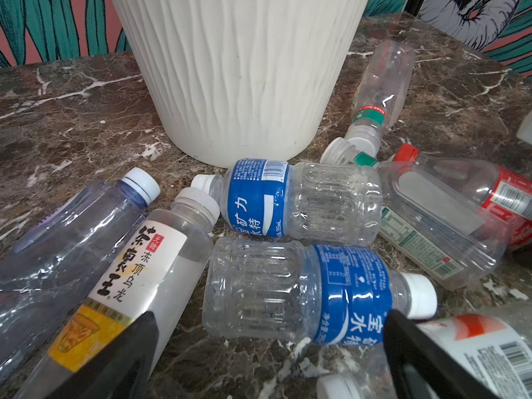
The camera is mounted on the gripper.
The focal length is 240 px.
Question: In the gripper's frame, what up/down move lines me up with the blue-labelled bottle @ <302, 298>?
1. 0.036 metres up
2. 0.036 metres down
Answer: 2

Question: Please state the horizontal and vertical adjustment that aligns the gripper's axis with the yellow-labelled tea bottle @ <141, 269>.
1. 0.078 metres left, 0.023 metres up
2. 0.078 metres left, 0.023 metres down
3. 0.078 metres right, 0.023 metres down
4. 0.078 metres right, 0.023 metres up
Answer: 2

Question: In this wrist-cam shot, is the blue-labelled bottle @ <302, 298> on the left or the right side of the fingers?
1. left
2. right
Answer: 2

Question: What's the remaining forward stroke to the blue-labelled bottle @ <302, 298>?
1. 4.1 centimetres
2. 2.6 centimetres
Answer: 1

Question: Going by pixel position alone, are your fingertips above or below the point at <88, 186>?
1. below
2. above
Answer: 1

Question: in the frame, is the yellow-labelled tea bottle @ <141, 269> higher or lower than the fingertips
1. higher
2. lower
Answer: 1

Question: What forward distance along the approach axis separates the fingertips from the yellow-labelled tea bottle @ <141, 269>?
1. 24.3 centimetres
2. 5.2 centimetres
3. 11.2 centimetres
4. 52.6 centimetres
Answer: 2

